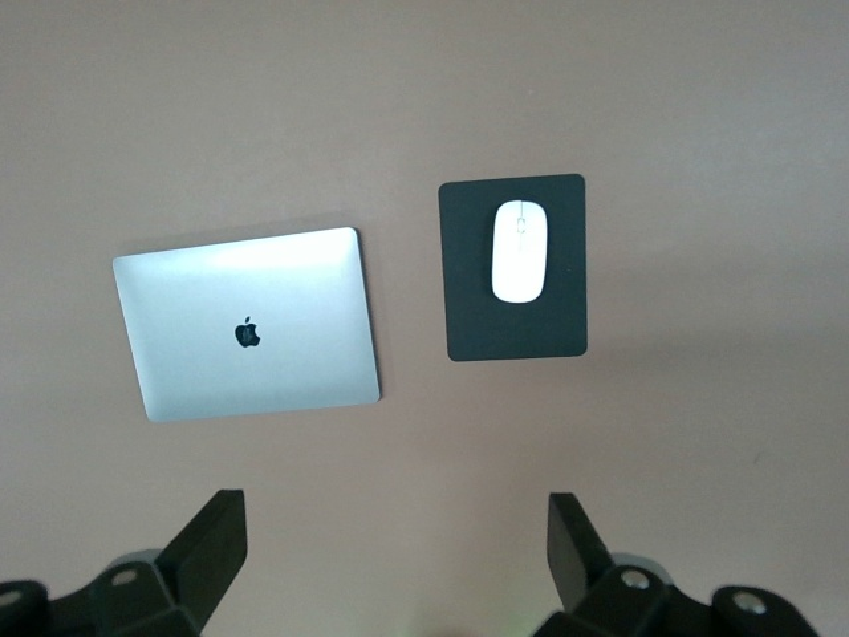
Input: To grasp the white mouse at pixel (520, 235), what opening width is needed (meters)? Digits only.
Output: 0.057
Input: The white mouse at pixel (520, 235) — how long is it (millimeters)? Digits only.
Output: 113
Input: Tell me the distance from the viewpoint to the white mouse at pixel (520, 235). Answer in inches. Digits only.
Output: 22.3
